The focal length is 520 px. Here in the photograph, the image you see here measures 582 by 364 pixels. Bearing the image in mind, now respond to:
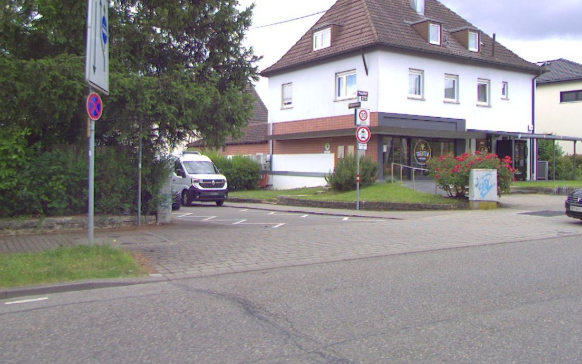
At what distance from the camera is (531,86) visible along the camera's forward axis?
109ft

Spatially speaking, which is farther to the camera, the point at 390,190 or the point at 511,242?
the point at 390,190

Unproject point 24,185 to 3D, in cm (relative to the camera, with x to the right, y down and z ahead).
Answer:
(-503, 8, 926)

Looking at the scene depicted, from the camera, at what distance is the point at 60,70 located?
369 inches

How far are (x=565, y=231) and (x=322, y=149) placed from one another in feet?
57.2

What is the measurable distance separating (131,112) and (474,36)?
2527cm

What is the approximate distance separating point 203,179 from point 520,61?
19882mm

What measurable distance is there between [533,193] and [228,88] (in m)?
15.5

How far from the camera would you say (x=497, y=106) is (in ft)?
103

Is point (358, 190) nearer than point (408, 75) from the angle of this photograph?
Yes

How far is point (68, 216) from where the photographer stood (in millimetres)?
9983

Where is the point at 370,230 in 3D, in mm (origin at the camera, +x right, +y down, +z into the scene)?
(1690, 1007, 11801)

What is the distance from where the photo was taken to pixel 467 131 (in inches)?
1097

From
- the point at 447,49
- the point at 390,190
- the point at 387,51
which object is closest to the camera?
the point at 390,190

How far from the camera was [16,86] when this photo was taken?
9.17 metres

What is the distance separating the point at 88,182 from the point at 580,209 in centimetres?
1207

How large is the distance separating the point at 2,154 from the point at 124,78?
266 cm

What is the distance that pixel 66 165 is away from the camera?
9864mm

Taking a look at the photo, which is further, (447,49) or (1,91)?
(447,49)

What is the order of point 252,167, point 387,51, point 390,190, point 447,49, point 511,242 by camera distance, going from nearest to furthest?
point 511,242 < point 390,190 < point 387,51 < point 447,49 < point 252,167

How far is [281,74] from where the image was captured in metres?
32.0

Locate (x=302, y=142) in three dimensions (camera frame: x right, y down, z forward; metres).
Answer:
(0.60, -2.23, 30.34)

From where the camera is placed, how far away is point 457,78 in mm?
29286
